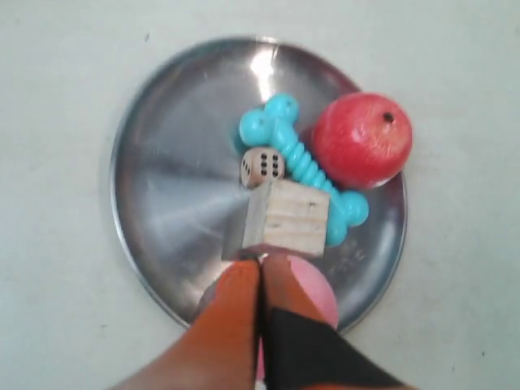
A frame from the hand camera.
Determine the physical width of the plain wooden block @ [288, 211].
2.5 in
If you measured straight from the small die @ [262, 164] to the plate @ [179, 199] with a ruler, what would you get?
2.8 in
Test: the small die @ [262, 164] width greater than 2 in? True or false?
false
